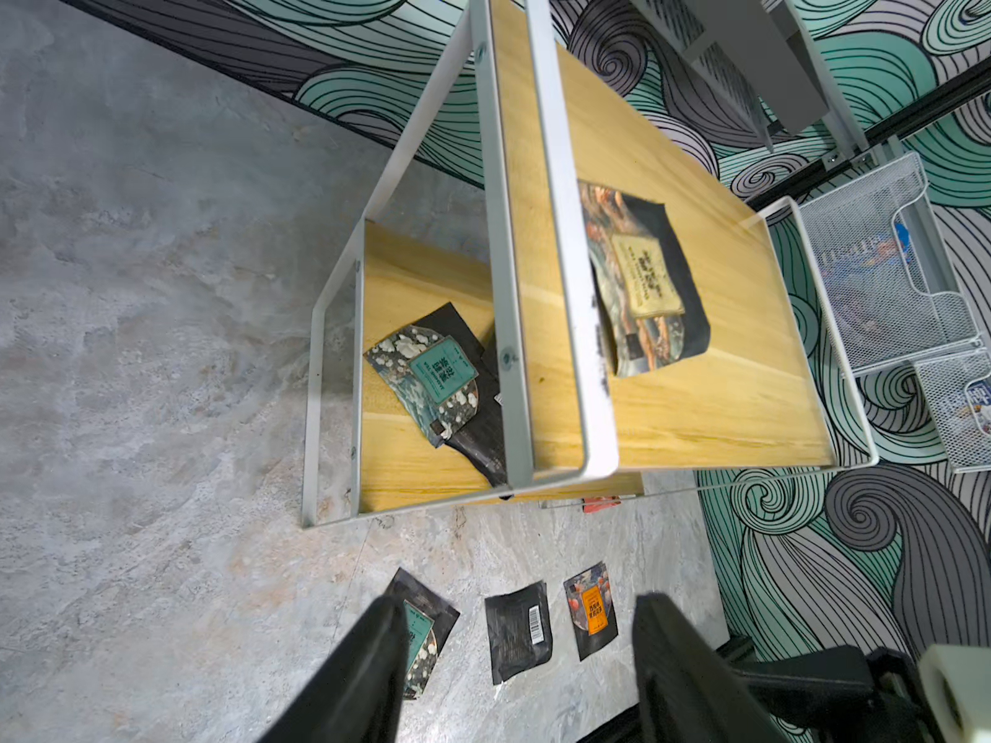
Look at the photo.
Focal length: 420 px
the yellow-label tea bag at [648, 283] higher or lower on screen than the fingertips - Higher.
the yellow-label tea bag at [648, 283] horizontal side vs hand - Right.
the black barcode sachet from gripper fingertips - 17.2 inches.
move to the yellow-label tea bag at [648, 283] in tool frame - Right 2.2 inches, then up 1.6 inches, then forward 4.8 inches.
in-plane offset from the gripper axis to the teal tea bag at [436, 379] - Left 2.4 inches, then down 1.9 inches.
